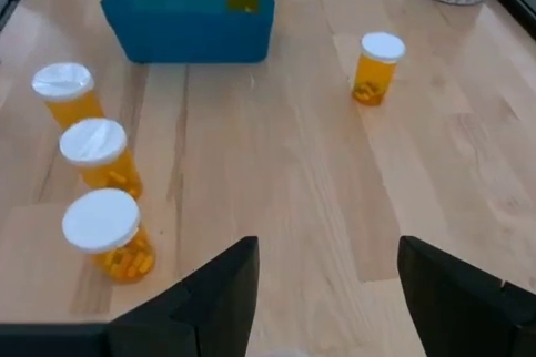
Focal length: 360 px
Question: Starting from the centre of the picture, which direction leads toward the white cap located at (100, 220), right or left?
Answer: Left

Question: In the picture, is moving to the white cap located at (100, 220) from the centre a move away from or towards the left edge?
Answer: Towards

